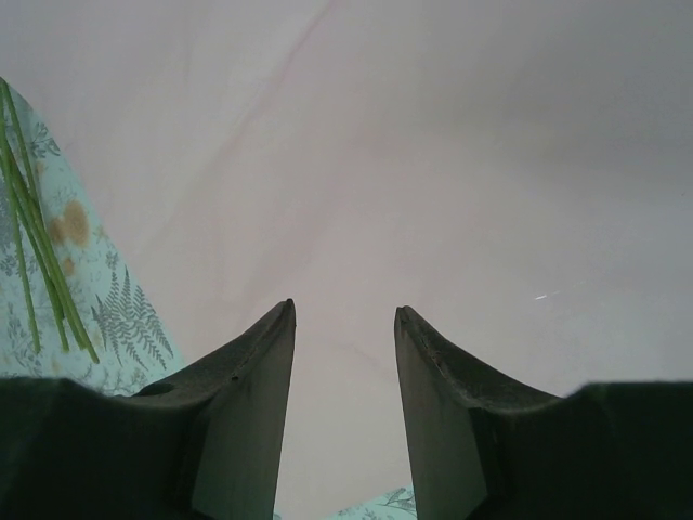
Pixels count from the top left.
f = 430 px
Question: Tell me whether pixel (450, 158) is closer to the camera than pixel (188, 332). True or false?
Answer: True.

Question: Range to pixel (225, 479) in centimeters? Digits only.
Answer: 6.8

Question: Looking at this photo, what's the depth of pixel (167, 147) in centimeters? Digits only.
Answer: 33.0

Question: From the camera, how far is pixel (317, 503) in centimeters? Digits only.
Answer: 32.3

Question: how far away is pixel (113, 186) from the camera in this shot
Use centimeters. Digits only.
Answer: 37.5

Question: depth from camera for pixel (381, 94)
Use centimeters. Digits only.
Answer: 23.3

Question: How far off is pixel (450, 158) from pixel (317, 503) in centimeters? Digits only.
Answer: 27.1

